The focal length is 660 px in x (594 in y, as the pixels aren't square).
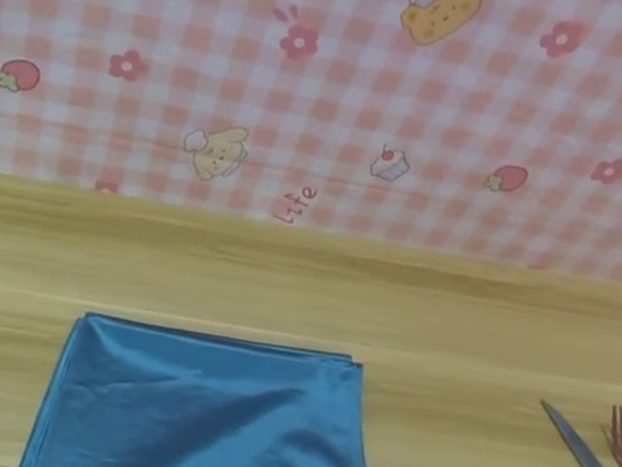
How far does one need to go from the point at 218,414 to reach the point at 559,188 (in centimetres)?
45.4

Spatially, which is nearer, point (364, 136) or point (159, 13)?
point (159, 13)

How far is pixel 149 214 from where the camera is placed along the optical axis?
0.69m

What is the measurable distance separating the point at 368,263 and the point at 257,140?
190mm

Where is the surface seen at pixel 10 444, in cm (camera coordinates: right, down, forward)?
(-20.7, 16.2, 44.4)

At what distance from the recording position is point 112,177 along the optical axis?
0.69 metres

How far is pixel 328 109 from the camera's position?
0.66 m

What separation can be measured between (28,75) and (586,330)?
645 millimetres

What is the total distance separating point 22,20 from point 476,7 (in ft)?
1.33

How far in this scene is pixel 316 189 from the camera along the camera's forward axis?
2.380 ft

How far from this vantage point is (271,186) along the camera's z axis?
0.72m

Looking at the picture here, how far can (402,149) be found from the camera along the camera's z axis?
0.70 meters

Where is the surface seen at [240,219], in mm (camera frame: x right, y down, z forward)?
(-77, -17, 727)

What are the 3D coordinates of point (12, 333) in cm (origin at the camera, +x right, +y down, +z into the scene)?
(-23.8, 9.0, 51.2)

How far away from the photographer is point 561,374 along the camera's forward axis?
2.263 feet

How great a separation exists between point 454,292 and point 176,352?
1.064 feet

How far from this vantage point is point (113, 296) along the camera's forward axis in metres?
0.58

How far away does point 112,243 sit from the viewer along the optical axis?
62.7 centimetres

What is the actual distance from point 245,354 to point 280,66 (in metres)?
0.29
